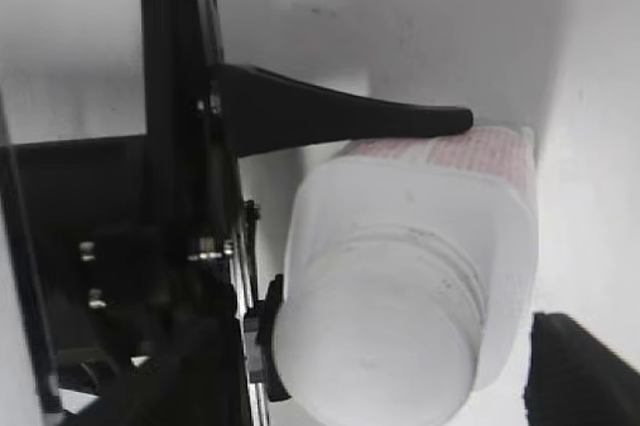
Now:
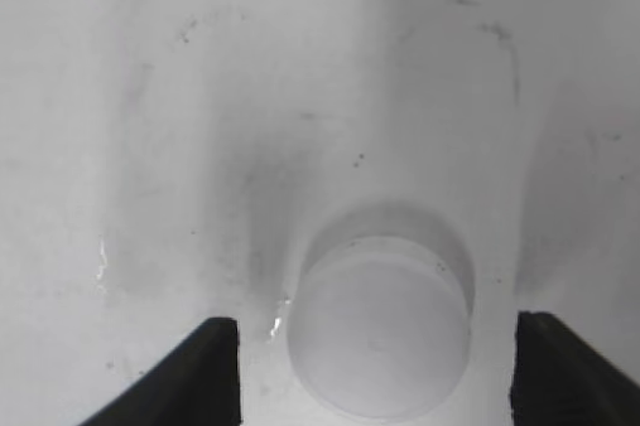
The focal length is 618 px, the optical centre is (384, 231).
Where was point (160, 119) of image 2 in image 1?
out of view
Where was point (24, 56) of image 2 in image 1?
out of view
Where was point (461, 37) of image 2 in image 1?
out of view
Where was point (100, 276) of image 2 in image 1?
out of view
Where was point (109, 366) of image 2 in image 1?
out of view
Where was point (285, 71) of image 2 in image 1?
out of view
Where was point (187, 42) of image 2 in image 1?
out of view
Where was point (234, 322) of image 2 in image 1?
on the gripper
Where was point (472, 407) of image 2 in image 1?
out of view
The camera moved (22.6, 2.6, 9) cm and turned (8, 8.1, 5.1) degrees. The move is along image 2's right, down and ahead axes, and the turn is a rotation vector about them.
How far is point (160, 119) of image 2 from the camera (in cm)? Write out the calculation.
In image 1: out of view, so can't triangulate
Depth: about 12.3 cm
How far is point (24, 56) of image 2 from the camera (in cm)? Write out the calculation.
In image 1: out of view, so can't triangulate
Depth: about 12.1 cm
